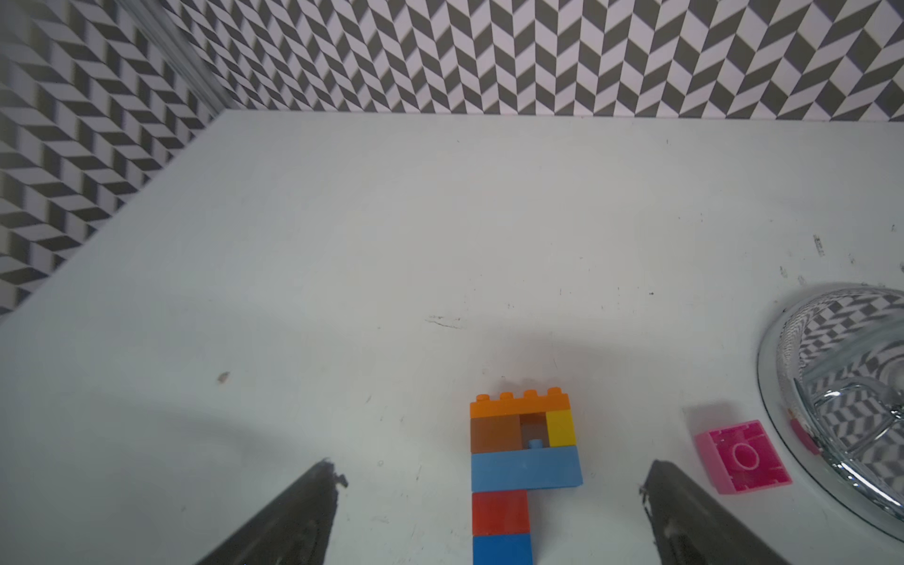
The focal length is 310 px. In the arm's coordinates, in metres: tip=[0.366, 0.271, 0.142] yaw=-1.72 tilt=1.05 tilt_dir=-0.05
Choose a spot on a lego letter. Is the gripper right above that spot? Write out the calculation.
Lego letter: at (523, 465)
Spot straight below the gripper: (512, 495)
Error right in the image ≈ 0.007 m
Error up in the image ≈ 0.014 m
Image right, in the arm's axes = (cos(yaw), sin(yaw)) = (cos(-1.72), sin(-1.72)) = (-0.149, -0.989)
Image up, in the arm's axes = (-sin(yaw), cos(yaw)) = (0.989, -0.149)
Move = error right × image right + error up × image up = 0.007 × (-0.149, -0.989) + 0.014 × (0.989, -0.149) = (0.013, -0.009) m
Goal = tip + move = (0.366, 0.271) + (0.013, -0.009) = (0.379, 0.262) m
Distance to move = √(0.013² + (-0.009)²) = 0.016 m
Lined up (within 0.02 m)? 0.016 < 0.02, so yes
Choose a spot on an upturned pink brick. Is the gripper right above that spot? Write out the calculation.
Upturned pink brick: at (743, 457)
Spot straight below the gripper: (512, 495)
Error right in the image ≈ 0.131 m
Error up in the image ≈ 0.019 m
Image right, in the arm's axes = (cos(yaw), sin(yaw)) = (cos(-1.72), sin(-1.72)) = (-0.149, -0.989)
Image up, in the arm's axes = (-sin(yaw), cos(yaw)) = (0.989, -0.149)
Move = error right × image right + error up × image up = 0.131 × (-0.149, -0.989) + 0.019 × (0.989, -0.149) = (-0.001, -0.132) m
Goal = tip + move = (0.366, 0.271) + (-0.001, -0.132) = (0.365, 0.139) m
Distance to move = √((-0.001)² + (-0.132)²) = 0.132 m
Lined up (within 0.02 m)? 0.132 ≥ 0.02, so no
